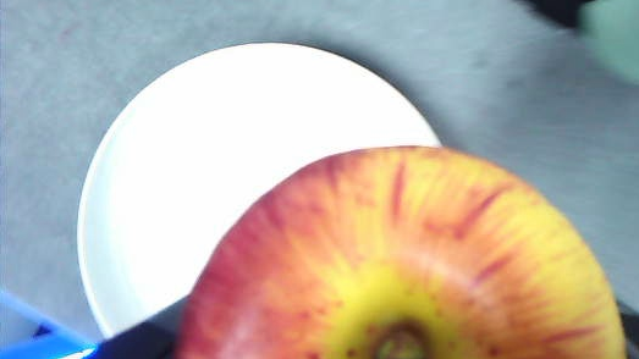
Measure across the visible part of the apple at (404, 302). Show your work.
Physical size ≈ 7.0 cm
Edges: (188, 302), (615, 302)
Size in pixels = 615 - 188 = 427 px
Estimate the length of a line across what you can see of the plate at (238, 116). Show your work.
Physical size ≈ 18.0 cm
Edges: (77, 242), (367, 70)
Size in pixels = √((367 - 77)² + (242 - 70)²) = 337 px
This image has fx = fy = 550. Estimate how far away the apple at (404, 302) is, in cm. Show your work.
Distance from the camera = focal length × physical size / size in pixels = 550 × 7.0 / 427 = 9.0 cm
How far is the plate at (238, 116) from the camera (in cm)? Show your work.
Distance from the camera = focal length × physical size / size in pixels = 550 × 18.0 / 337 = 29.4 cm
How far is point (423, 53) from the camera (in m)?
0.332
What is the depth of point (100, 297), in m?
0.300
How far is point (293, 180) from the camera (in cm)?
9.5
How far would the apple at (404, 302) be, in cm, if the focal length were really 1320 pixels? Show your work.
Distance from the camera = focal length × physical size / size in pixels = 1320 × 7.0 / 427 = 21.6 cm
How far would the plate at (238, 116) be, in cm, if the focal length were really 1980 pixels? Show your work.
Distance from the camera = focal length × physical size / size in pixels = 1980 × 18.0 / 337 = 105.8 cm
